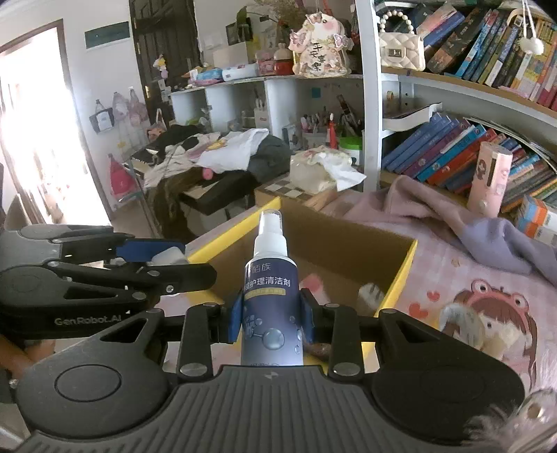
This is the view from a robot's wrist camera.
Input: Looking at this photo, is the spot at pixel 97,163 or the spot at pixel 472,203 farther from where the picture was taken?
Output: spot at pixel 97,163
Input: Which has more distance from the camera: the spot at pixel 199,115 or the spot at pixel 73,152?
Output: spot at pixel 73,152
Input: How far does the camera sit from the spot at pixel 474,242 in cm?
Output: 37.9
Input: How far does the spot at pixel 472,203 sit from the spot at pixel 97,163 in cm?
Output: 268.2
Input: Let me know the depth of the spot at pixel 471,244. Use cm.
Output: 38.5
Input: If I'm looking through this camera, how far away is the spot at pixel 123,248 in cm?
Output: 18.9
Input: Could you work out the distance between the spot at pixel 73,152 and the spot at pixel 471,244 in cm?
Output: 295.2
